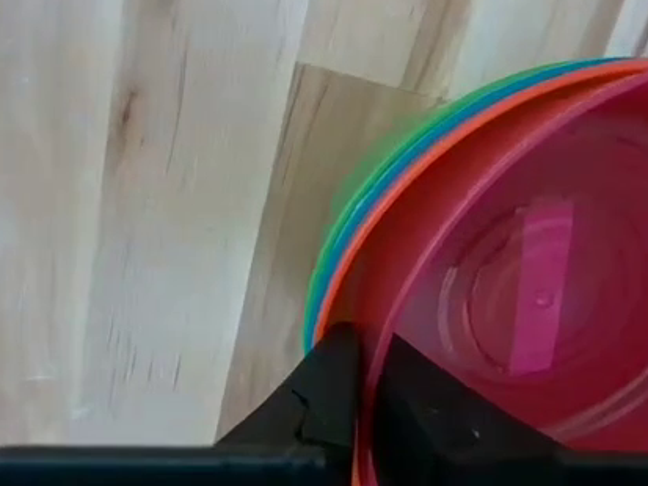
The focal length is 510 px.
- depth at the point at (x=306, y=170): 15.0 cm
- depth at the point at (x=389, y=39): 14.4 cm
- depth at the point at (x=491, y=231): 12.8 cm
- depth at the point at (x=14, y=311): 14.5 cm
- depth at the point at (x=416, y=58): 14.7 cm
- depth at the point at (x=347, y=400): 7.0 cm
